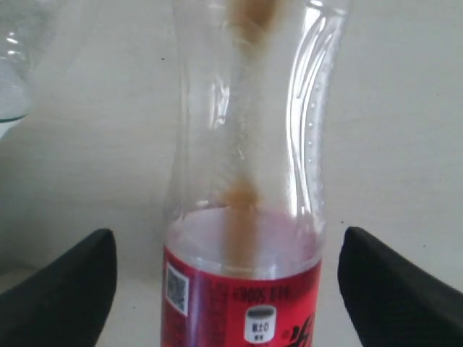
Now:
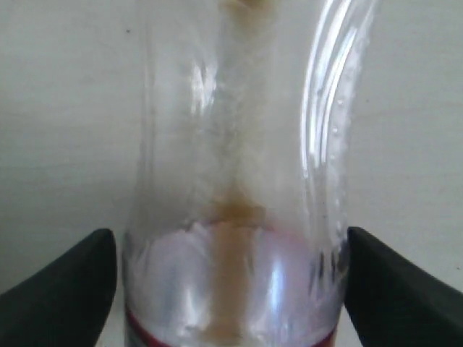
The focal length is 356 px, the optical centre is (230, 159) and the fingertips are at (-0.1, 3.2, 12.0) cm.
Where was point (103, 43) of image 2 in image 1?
[144, 68]
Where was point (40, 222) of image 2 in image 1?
[94, 205]
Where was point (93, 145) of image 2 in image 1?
[135, 145]
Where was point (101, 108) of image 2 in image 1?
[141, 116]
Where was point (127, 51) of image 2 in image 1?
[162, 73]
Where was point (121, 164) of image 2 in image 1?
[155, 160]
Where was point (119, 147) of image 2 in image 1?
[155, 146]
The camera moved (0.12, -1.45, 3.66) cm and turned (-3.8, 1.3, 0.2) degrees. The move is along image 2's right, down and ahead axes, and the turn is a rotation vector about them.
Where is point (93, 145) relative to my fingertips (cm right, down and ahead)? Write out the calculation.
In image 1: (135, 145)
Lens distortion: small
Corrected for the turn = (135, 145) rotated by (3.8, -1.3, -0.2) degrees = (126, 121)
Shift in x = 126 - 93 = 33 px
Pixels from centre = 126 - 230 = -104 px
Depth = (focal length · move right - pixels from centre · move ahead) / shift = (356 · 0.12 - (-104) · 3.66) / 33 = (42.72 - (-380.64)) / 33 = 423.36 / 33 = 12.8 cm
Right of the camera = (x - centre x) · depth / focal length = (93 - 230) · 12.8 / 356 = -4.9 cm
Down from the camera = (y - centre y) · depth / focal length = (145 - 159) · 12.8 / 356 = -0.5 cm
Offset = (right, down, depth) - fingertips = (-4.9, -0.5, 12.8) - (-0.1, 3.2, 12.0) = (-4.8, -3.7, 0.8) cm
Between the fingers? no
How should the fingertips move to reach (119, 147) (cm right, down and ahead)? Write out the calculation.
In image 1: (155, 146)
Lens distortion: small
Corrected for the turn = (155, 146) rotated by (3.8, -1.3, -0.2) degrees = (146, 122)
Shift in x = 146 - 119 = 27 px
Pixels from centre = 146 - 230 = -84 px
Depth = (focal length · move right - pixels from centre · move ahead) / shift = (356 · 0.12 - (-84) · 3.66) / 27 = (42.72 - (-307.44)) / 27 = 350.16 / 27 = 13.0 cm
Right of the camera = (x - centre x) · depth / focal length = (119 - 230) · 13.0 / 356 = -4.1 cm
Down from the camera = (y - centre y) · depth / focal length = (147 - 159) · 13.0 / 356 = -0.4 cm
Offset = (right, down, depth) - fingertips = (-4.1, -0.4, 13.0) - (-0.1, 3.2, 12.0) = (-4.0, -3.6, 1.0) cm
Between the fingers? no
